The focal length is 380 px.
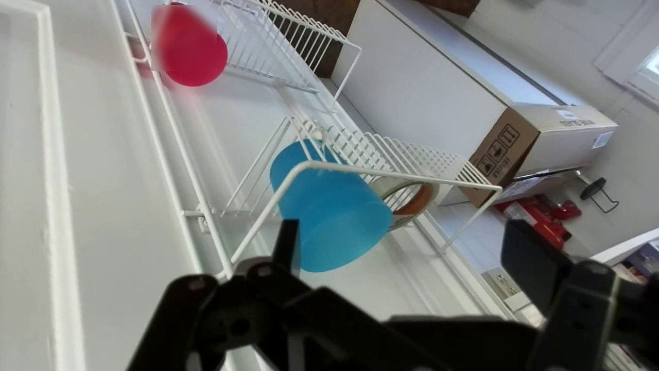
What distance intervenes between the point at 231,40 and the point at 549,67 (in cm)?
136.3

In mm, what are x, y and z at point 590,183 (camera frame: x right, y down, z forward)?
(916, -15, 1339)

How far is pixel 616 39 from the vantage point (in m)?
1.33

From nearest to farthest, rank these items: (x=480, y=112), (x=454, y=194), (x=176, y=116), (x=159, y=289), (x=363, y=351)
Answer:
(x=363, y=351) → (x=159, y=289) → (x=176, y=116) → (x=480, y=112) → (x=454, y=194)

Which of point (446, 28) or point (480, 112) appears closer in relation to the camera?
point (480, 112)

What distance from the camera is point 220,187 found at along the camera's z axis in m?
0.37

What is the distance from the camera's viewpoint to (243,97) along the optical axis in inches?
21.04

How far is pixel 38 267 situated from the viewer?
23.1 centimetres

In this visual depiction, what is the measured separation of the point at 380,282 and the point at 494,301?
159mm

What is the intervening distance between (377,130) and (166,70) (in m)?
1.04

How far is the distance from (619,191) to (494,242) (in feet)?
1.75

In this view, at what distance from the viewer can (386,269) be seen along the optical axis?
0.40 metres

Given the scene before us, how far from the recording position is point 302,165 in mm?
229

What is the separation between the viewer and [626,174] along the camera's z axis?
1.30 meters

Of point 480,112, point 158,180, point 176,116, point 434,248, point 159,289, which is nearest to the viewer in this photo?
point 159,289

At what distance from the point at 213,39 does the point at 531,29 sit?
1.56 m

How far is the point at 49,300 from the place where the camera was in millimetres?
221

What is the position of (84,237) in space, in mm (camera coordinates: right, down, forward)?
(-166, 34, 254)

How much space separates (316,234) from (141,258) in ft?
0.41

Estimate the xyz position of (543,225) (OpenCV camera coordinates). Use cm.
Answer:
(71.3, 12.6, 127.3)

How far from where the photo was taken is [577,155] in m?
1.12

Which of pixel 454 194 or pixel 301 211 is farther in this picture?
pixel 454 194

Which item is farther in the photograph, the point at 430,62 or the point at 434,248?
the point at 430,62
